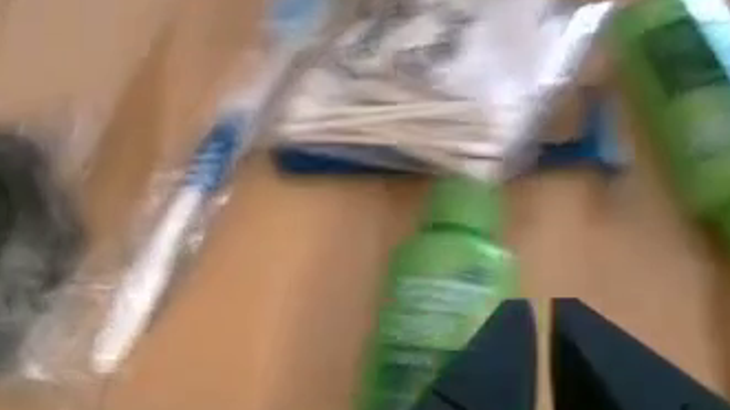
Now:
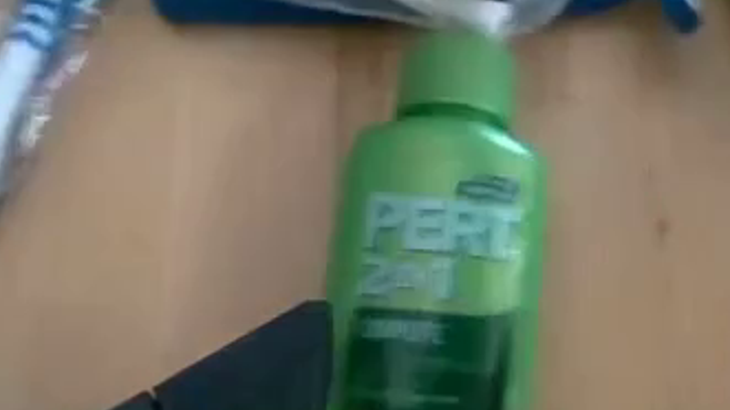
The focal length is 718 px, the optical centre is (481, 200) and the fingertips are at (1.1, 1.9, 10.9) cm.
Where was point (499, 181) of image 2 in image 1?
[480, 270]
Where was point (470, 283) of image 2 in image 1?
[456, 331]
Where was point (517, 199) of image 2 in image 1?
[492, 281]
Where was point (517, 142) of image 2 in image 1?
[493, 246]
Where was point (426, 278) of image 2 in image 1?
[429, 328]
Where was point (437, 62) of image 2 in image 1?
[447, 198]
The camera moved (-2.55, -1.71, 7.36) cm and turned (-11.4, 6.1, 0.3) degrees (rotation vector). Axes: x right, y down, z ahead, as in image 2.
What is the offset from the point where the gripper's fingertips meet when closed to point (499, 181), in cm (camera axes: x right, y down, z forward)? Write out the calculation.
In image 1: (480, 270)
Lens distortion: small
Corrected for the turn = (480, 270) rotated by (11.4, -6.1, -0.3) degrees = (403, 127)
Shift in x = 403 - 499 = -96 px
Pixels from centre = 403 - 481 = -78 px
Depth = (focal length * move right - pixels from centre * move ahead) / shift = (718 * (-2.55) - (-78) * 7.36) / (-96) = (-1830.9 - (-574.08)) / (-96) = -1256.82 / (-96) = 13.1 cm
Right of the camera = (x - centre x) * depth / focal length = (499 - 481) * 13.1 / 718 = 0.3 cm
Down from the camera = (y - centre y) * depth / focal length = (181 - 200) * 13.1 / 718 = -0.3 cm
From the fingertips = (right, down, depth) - fingertips = (0.3, -0.3, 13.1) - (1.1, 1.9, 10.9) = (-0.8, -2.2, 2.2) cm
Is that point where the fingertips would close? no
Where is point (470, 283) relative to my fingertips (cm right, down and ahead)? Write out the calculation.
In image 1: (456, 331)
Lens distortion: small
Corrected for the turn = (456, 331) rotated by (11.4, -6.1, -0.3) degrees = (380, 187)
Shift in y = 187 - 283 = -96 px
Pixels from centre = 187 - 200 = -13 px
Depth = (focal length * move down - pixels from centre * move ahead) / shift = (718 * (-1.71) - (-13) * 7.36) / (-96) = (-1227.78 - (-95.68)) / (-96) = -1132.1 / (-96) = 11.8 cm
Right of the camera = (x - centre x) * depth / focal length = (470 - 481) * 11.8 / 718 = -0.2 cm
Down from the camera = (y - centre y) * depth / focal length = (283 - 200) * 11.8 / 718 = 1.4 cm
From the fingertips = (right, down, depth) - fingertips = (-0.2, 1.4, 11.8) - (1.1, 1.9, 10.9) = (-1.3, -0.5, 0.9) cm
Is that point where the fingertips would close? maybe
